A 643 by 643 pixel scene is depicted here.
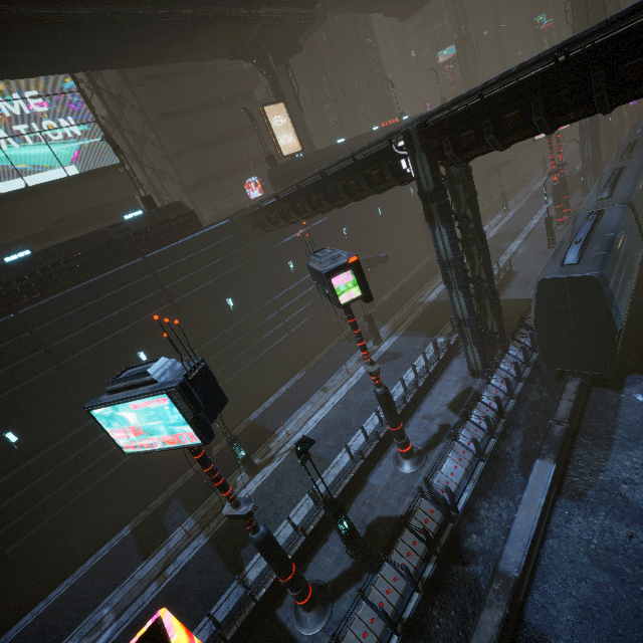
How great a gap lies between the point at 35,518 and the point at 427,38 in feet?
303

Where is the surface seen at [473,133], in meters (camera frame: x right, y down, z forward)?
(4.99, -6.18, 10.54)

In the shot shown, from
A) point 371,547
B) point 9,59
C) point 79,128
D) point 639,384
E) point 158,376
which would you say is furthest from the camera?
point 79,128

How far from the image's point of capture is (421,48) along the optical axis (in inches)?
2704

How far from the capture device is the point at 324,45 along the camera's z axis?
4003 cm

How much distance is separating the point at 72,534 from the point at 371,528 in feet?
49.3

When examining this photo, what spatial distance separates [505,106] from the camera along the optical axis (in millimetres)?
9719

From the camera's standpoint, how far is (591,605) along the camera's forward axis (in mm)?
8750

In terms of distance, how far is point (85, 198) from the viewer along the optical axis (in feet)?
80.3

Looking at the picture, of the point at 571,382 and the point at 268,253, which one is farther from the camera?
the point at 268,253

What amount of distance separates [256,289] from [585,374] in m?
18.7

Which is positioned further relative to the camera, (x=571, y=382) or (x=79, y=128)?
(x=79, y=128)

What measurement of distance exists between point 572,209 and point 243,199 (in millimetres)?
32654

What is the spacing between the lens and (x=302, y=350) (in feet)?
82.3

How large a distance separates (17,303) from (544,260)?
107 feet

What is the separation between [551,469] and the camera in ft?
37.8

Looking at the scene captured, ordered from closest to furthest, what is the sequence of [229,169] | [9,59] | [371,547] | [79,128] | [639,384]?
[371,547]
[639,384]
[9,59]
[79,128]
[229,169]

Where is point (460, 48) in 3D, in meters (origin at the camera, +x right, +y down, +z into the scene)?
(21.29, -41.73, 49.19)

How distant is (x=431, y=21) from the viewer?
6519cm

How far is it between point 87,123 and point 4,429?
73.4 ft

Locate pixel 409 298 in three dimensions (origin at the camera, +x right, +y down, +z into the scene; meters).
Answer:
(7.74, -1.99, 28.30)

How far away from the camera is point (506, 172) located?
5112cm
